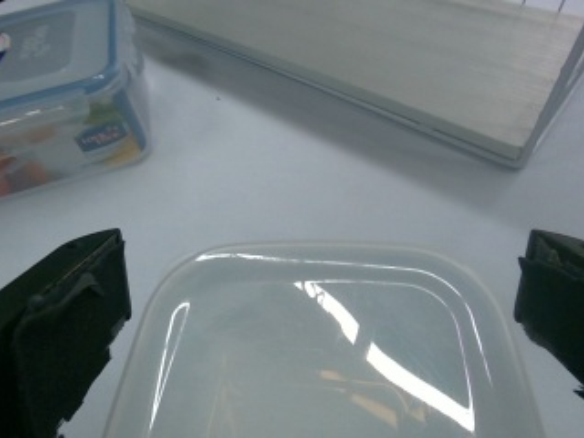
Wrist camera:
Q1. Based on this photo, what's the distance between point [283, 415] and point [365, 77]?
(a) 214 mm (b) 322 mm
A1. a

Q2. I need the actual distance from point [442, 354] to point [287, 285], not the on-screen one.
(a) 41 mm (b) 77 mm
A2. b

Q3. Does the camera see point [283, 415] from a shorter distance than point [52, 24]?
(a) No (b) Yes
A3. b

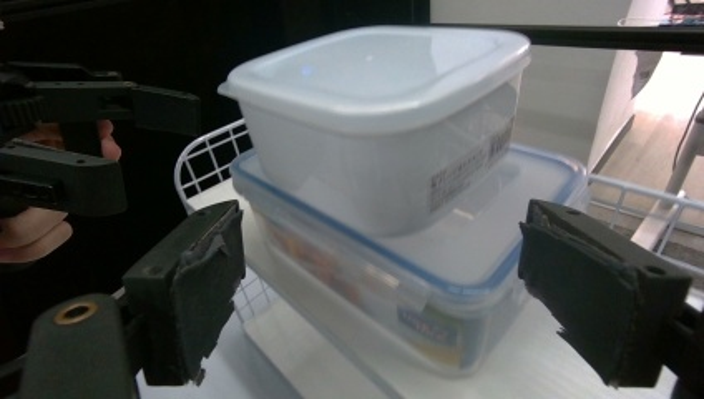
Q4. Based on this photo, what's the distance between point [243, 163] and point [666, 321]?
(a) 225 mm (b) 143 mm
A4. a

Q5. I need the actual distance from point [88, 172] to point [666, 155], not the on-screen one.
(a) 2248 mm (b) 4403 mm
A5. a

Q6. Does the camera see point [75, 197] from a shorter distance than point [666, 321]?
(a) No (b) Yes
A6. a

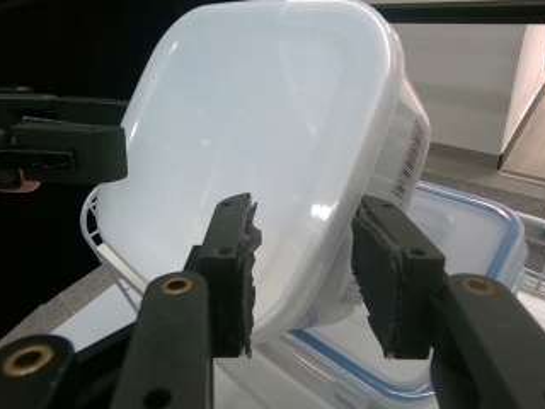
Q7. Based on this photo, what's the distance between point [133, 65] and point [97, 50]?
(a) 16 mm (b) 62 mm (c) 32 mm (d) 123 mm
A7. d

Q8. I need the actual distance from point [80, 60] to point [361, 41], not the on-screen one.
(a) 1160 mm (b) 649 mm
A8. a

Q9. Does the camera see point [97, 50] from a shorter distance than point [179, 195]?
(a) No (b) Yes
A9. a

